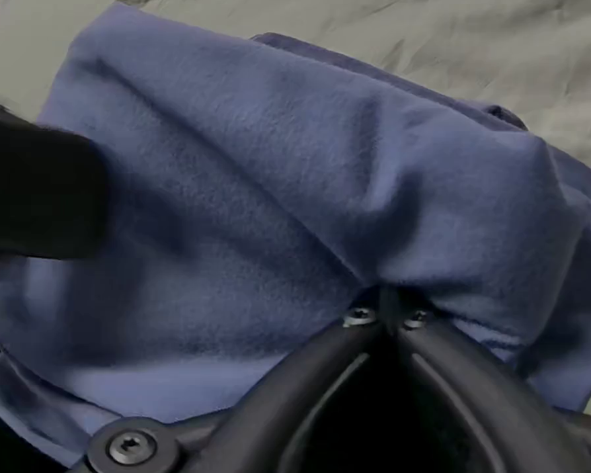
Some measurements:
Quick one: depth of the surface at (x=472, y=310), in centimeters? 8.6 centimeters
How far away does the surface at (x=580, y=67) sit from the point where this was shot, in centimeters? 11.0 centimeters
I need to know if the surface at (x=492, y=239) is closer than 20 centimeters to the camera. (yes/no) Yes
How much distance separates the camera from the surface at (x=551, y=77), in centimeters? 11.4 centimeters
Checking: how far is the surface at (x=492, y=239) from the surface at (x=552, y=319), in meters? 0.042 meters
